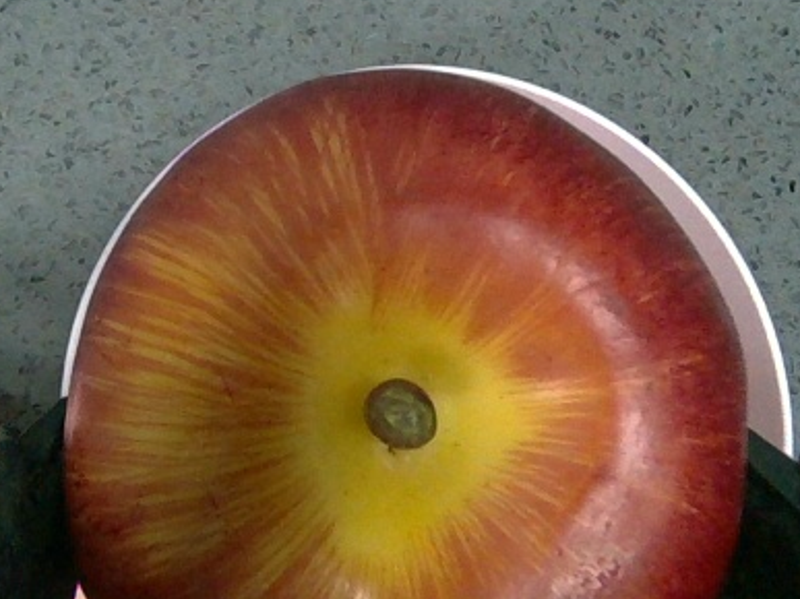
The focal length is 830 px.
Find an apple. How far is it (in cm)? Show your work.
Position in the image: (408, 416)
Edges: (69, 417), (745, 417)
Apparent size = 745 - 69 = 676 px
Physical size ~ 6.6 cm
Depth = focal length * physical size / apparent size = 830 * 6.6 / 676 = 8.1 cm
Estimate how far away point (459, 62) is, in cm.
19.9
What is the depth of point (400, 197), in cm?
7.8
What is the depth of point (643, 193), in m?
0.082
